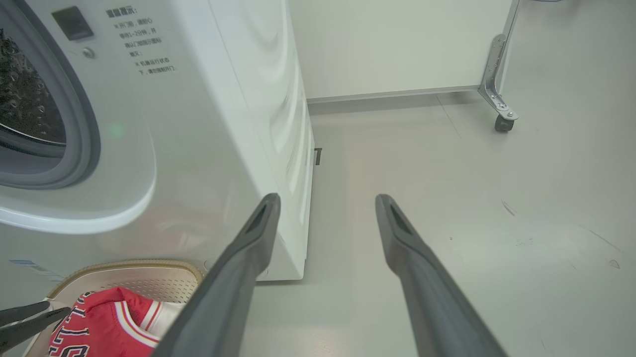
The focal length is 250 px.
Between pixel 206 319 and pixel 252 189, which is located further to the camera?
pixel 252 189

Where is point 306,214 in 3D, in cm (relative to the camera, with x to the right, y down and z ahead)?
(-2.6, 8.0, 53.6)

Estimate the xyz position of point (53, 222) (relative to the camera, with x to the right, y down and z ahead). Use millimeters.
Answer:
(-396, 66, 345)

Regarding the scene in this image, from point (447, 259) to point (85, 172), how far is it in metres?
0.585

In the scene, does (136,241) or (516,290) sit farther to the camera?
(516,290)

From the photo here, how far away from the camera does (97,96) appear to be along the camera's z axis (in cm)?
21.1

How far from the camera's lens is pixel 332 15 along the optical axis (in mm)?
661

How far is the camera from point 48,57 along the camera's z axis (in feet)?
0.597

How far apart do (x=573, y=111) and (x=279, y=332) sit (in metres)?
1.051

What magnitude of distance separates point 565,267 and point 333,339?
17.38 inches

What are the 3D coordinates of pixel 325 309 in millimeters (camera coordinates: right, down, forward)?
(13, 235, 436)

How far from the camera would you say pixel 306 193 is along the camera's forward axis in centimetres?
55.8

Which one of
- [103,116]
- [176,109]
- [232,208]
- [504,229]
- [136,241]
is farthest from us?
[504,229]

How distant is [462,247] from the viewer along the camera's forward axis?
0.488 meters

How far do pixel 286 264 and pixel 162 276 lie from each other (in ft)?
0.682

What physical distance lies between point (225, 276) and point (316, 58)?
31.27 inches

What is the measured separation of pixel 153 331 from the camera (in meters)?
0.363

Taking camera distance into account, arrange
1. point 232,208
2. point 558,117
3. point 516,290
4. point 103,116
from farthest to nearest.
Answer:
point 558,117 > point 516,290 > point 232,208 > point 103,116

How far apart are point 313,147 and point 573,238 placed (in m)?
0.618

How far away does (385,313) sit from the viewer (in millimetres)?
420

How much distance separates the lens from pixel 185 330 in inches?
2.09

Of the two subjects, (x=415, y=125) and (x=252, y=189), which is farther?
(x=415, y=125)

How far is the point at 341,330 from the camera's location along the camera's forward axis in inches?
16.10
